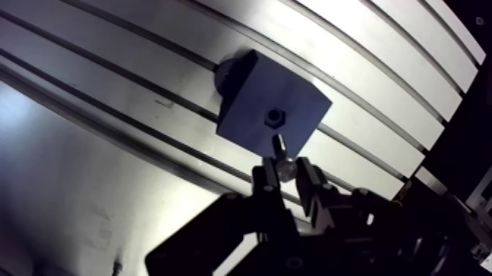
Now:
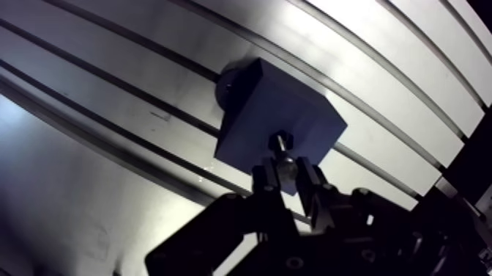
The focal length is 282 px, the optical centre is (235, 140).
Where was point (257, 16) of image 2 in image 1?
[251, 13]
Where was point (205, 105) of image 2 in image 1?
[205, 92]
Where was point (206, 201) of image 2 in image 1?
[206, 184]
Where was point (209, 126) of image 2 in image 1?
[209, 113]
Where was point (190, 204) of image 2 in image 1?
[191, 186]
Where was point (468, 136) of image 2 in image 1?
[447, 120]
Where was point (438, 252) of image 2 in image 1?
on the gripper
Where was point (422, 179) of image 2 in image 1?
[406, 161]
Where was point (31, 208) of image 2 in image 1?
[34, 199]
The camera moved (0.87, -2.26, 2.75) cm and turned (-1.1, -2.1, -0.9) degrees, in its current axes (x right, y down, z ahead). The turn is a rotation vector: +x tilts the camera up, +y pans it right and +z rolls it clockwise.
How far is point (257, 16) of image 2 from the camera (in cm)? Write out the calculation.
Match in image 1: (251, 13)
Lens distortion: too large to triangulate
Depth by eye ≈ 22.9 cm
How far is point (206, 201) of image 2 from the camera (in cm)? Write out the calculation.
Match in image 1: (206, 184)
Lens distortion: small
Corrected for the turn = (206, 184) rotated by (1.1, 2.1, 0.9) degrees = (216, 178)
Shift in y = 178 - 201 = -23 px
Pixels from centre = 178 - 140 = 38 px
Depth = (focal length · move down - pixels from centre · move ahead) / shift = (282 · (-2.26) - 38 · 2.75) / (-23) = (-637.32 - 104.5) / (-23) = -741.82 / (-23) = 32.3 cm
